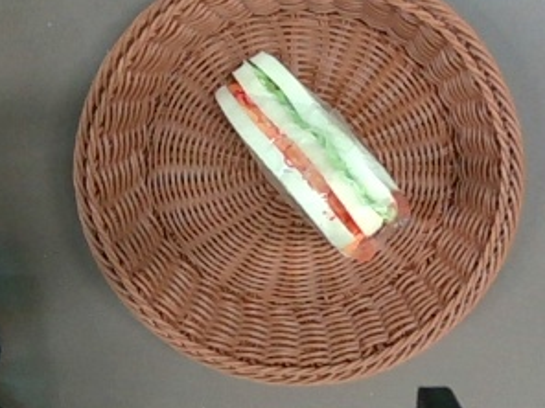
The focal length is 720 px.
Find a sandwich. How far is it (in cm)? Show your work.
Position in the image: (306, 149)
Edges: (278, 186), (347, 125)
Apparent size = √((347 - 278)² + (186 - 125)²) = 92 px
True size ≈ 5.5 cm
Distance = focal length × true size / apparent size = 720 × 5.5 / 92 = 43.0 cm
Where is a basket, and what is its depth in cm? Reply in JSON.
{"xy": [196, 241], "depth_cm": 52.4}
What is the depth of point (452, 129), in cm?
50.4
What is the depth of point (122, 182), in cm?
49.3
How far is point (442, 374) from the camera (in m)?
0.565
